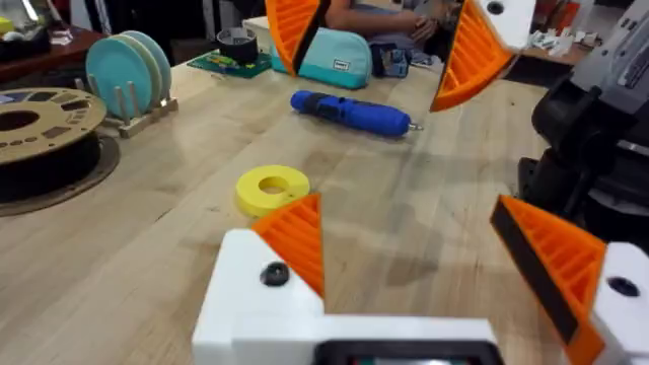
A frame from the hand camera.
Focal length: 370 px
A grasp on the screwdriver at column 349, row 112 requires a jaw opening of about 5 centimetres.
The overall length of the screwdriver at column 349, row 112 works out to 23 centimetres.
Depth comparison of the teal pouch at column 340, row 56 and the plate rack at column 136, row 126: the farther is the teal pouch.
